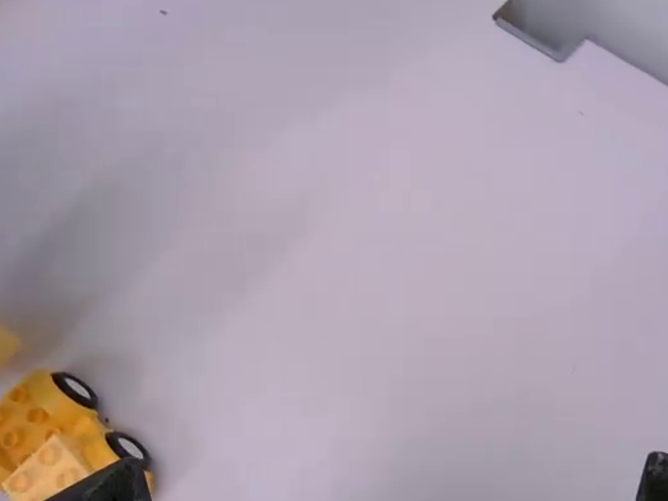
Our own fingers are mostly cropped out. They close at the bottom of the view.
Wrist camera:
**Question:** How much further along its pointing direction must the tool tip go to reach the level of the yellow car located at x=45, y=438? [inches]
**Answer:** approximately 5.1in

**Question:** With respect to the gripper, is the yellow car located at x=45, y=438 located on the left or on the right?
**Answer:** left

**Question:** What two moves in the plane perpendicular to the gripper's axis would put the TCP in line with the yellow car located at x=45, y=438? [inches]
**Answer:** 7.1in to the left, 4.1in down

